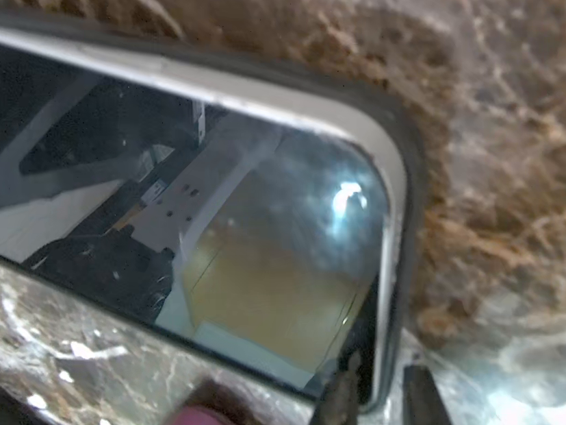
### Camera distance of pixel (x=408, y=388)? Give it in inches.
3.5 in

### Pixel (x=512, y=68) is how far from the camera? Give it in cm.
6.2 cm

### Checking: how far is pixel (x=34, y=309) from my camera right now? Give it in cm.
18.4 cm

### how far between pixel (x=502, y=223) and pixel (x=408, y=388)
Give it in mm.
34 mm

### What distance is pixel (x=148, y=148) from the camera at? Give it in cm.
9.6 cm

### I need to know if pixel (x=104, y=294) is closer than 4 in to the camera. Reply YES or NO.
NO

